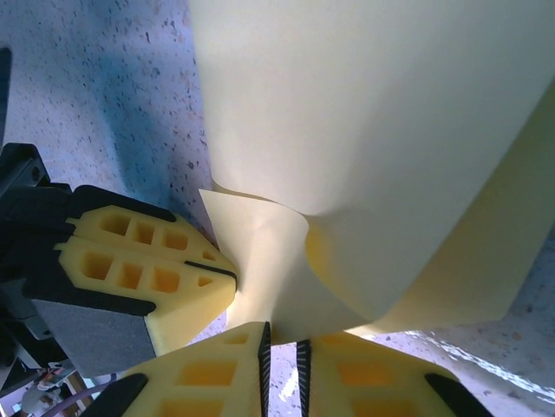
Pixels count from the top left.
Input: Camera-to-point at (397, 171) range in inches?
Output: roughly 3.1 inches
Input: How far off is the point at (32, 226) from whoever took this picture in inches?
Output: roughly 4.5 inches
Input: Along the viewing direction, how far away is the point at (419, 376) in inches?
Output: roughly 2.5 inches
Input: Quick one: the point at (383, 159) or the point at (106, 364), which is farther out from the camera?
Output: the point at (106, 364)
Input: At what distance from the camera does the point at (103, 81) appear in inches?
Output: roughly 6.3 inches
Input: From this vantage point, how far off is the point at (363, 154) in inches?
Output: roughly 3.3 inches
